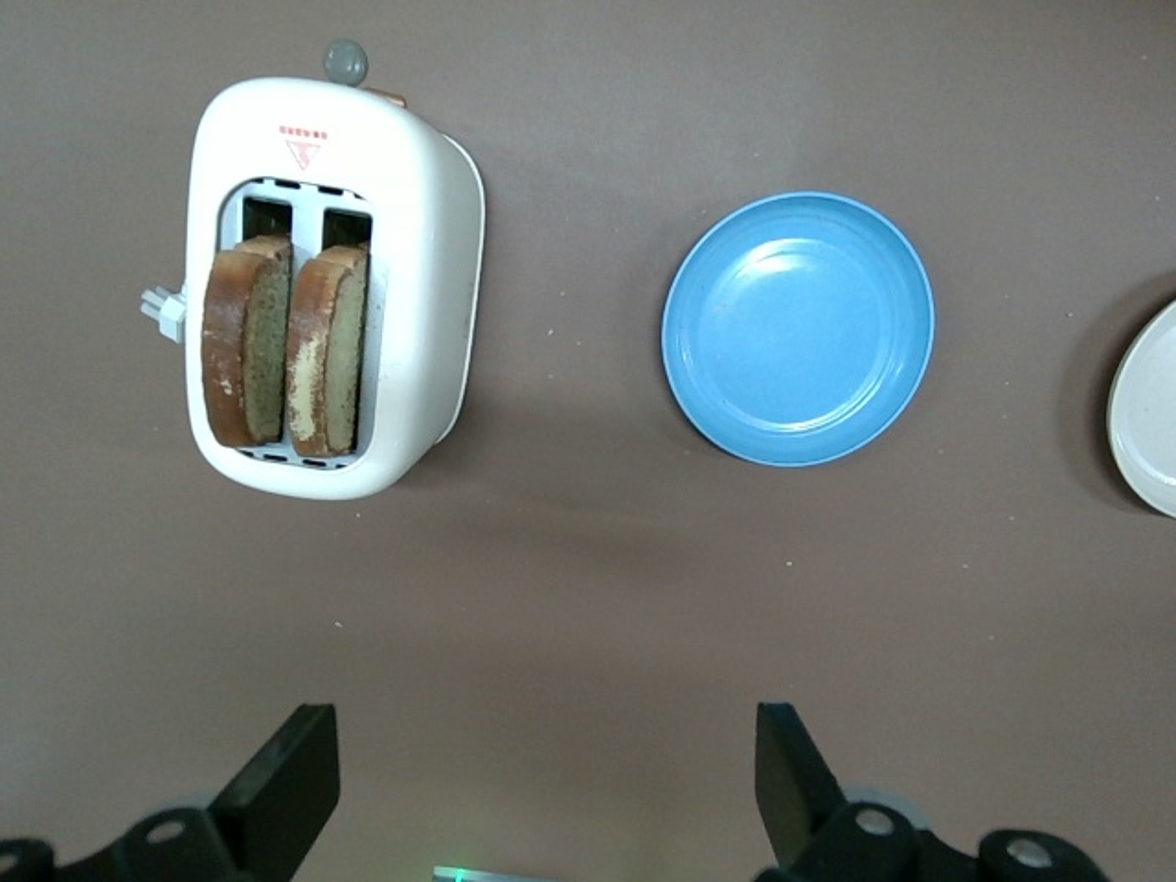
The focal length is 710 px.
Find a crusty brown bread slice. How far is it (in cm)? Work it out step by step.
Pixel: (247, 298)
Edge pixels: (238, 446), (249, 239)
Span in the image = √((249 − 238)² + (446 − 239)²) = 207 px
True span ≈ 10.3 cm
Distance from the camera = focal length × true span ÷ span in the image = 710 × 10.3 ÷ 207 = 35.3 cm
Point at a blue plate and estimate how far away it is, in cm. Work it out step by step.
Pixel: (798, 326)
Edge pixels: (797, 193), (797, 465)
Span in the image = 465 − 193 = 272 px
True span ≈ 19.8 cm
Distance from the camera = focal length × true span ÷ span in the image = 710 × 19.8 ÷ 272 = 51.7 cm
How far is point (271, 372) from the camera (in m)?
0.367
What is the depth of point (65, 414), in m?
0.552
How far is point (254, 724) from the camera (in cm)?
62.3
